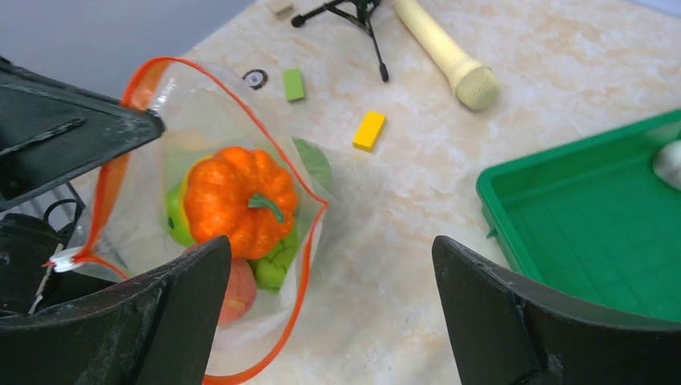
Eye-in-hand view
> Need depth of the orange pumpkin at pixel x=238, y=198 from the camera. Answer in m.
Around 0.23 metres
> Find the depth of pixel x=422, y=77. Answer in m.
Around 0.46 metres
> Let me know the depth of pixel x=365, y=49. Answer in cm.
Around 50 centimetres
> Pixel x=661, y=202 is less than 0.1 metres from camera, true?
No
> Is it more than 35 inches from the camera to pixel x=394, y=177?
No
